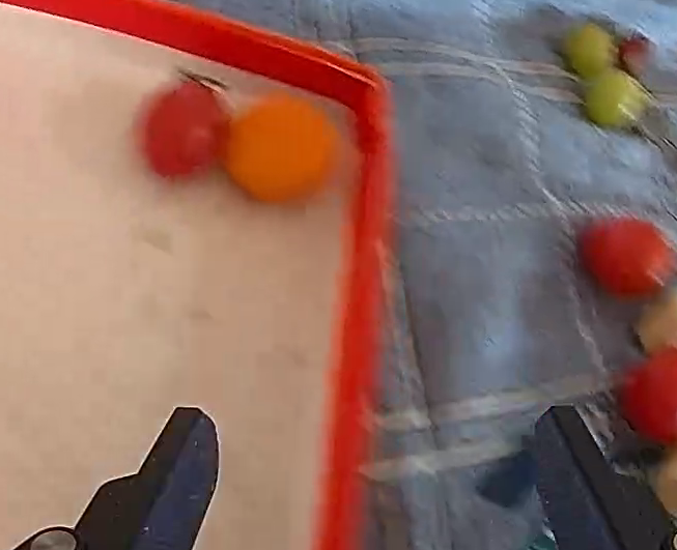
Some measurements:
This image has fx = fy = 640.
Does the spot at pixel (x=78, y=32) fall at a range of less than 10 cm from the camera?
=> no
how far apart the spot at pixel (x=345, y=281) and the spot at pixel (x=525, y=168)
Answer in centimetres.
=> 9.6 cm
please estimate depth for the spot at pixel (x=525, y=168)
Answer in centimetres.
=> 24.9 cm
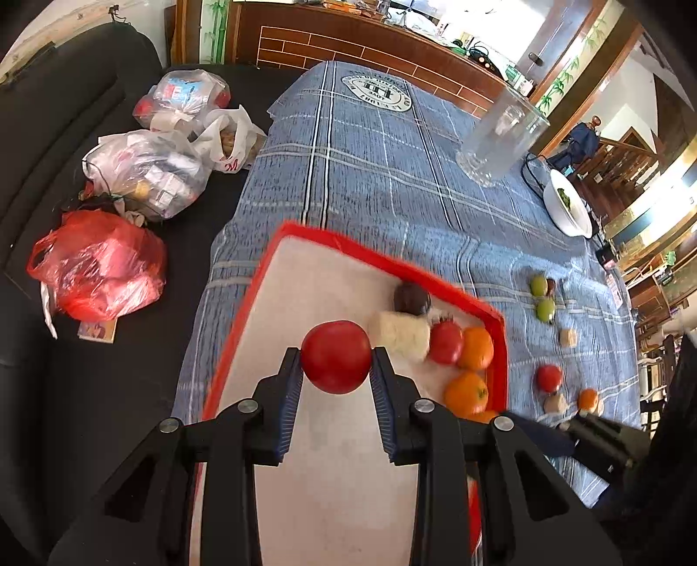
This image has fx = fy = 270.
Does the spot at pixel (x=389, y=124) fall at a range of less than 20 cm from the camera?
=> no
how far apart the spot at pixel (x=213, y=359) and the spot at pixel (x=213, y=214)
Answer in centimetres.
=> 50.2 cm
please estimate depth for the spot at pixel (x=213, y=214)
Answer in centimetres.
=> 55.6 cm
